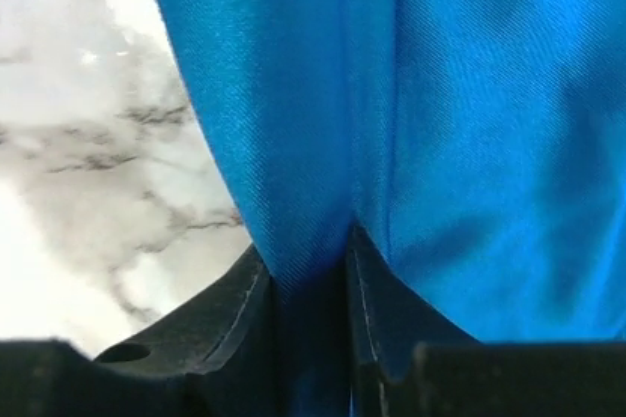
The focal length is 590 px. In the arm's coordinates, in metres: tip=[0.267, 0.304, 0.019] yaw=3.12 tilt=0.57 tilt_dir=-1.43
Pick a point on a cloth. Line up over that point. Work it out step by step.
Cloth: pixel (504, 32)
Spot straight below the gripper: (315, 240)
Error right in the picture ≈ 0.043 m
Error up in the picture ≈ 0.051 m
Picture right, in the arm's axes = (cos(yaw), sin(yaw)) = (cos(3.12), sin(3.12)) = (-1.000, 0.022)
Picture up, in the arm's axes = (-sin(yaw), cos(yaw)) = (-0.022, -1.000)
Move = error right * picture right + error up * picture up = 0.043 * (-1.000, 0.022) + 0.051 * (-0.022, -1.000) = (-0.044, -0.050) m
New position = tip + move = (0.267, 0.304) + (-0.044, -0.050) = (0.223, 0.254) m
Distance to move = sqrt((-0.044)^2 + (-0.050)^2) = 0.067 m
Lined up before moving (within 0.02 m)? 0.067 >= 0.02, so no
